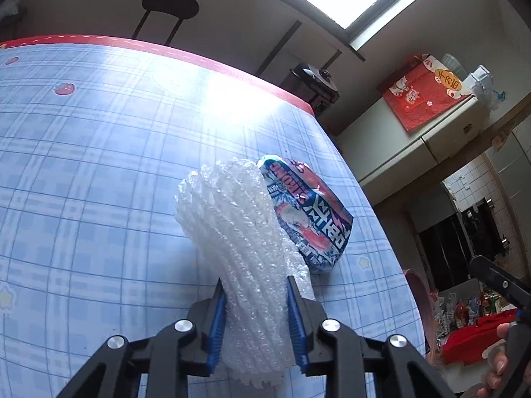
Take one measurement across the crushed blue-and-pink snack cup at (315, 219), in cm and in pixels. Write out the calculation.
Physical size ≈ 11.4 cm
Endpoints: (271, 154), (340, 256)
Size in pixels = sqrt((340 - 271)^2 + (256 - 154)^2) = 123 px
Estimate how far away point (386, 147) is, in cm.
122.9
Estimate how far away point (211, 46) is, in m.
0.865
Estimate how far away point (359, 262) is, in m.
0.245
